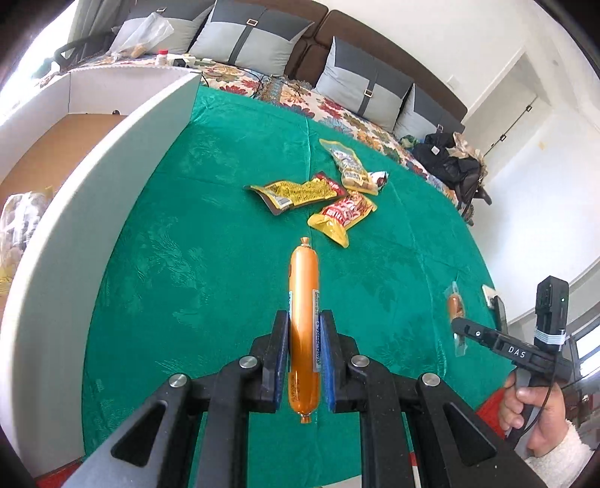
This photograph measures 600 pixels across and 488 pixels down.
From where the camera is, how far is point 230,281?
0.703ft

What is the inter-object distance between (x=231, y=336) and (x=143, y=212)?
16.3cm

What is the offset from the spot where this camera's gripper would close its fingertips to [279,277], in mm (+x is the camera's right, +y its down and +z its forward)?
(-25, -14, 110)

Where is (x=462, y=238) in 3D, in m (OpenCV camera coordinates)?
(0.509, -0.063, 0.606)

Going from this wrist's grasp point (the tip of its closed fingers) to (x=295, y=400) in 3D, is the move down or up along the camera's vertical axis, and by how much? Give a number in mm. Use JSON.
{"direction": "down", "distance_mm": 35}

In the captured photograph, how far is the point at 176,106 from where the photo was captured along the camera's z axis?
221 millimetres

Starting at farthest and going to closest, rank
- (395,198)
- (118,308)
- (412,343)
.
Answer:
(395,198) > (412,343) > (118,308)

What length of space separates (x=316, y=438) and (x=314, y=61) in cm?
153.8

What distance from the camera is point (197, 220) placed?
0.763 ft

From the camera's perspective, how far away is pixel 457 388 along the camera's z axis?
0.265m

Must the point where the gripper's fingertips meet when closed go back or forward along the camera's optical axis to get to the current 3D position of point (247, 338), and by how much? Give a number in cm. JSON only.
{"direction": "forward", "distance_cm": 6.1}

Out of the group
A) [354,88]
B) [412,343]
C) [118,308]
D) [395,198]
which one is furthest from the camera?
[354,88]

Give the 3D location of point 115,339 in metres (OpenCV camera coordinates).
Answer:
(-0.153, 0.067, 0.134)

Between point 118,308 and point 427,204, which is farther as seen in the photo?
point 427,204

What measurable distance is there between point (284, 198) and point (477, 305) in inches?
19.78

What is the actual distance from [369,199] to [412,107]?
1249 millimetres

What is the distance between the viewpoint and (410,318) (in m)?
0.298

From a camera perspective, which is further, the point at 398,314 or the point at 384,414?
the point at 398,314

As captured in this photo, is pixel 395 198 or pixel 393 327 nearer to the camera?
pixel 393 327

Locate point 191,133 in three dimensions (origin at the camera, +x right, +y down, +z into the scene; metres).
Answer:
(-0.183, -0.204, 0.308)

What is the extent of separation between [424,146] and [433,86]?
543mm

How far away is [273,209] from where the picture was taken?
27.1cm

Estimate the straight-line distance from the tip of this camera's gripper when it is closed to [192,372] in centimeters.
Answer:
10.8

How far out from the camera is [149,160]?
0.689 feet

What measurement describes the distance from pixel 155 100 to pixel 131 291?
0.195 metres

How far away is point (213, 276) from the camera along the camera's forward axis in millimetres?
208

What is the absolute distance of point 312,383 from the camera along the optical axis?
0.329 ft
